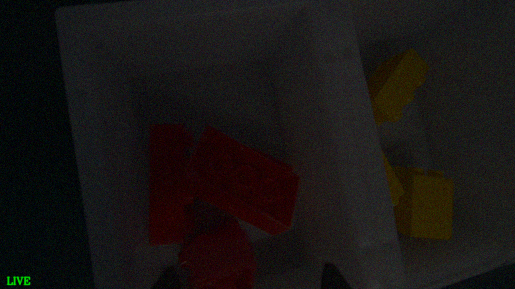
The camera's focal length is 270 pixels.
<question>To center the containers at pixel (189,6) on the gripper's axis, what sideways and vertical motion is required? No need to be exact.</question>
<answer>left: 3 cm, up: 7 cm</answer>
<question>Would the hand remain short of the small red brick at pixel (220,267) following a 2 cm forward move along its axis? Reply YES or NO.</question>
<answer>YES</answer>
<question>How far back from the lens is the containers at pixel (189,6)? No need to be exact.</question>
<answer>roughly 12 cm</answer>
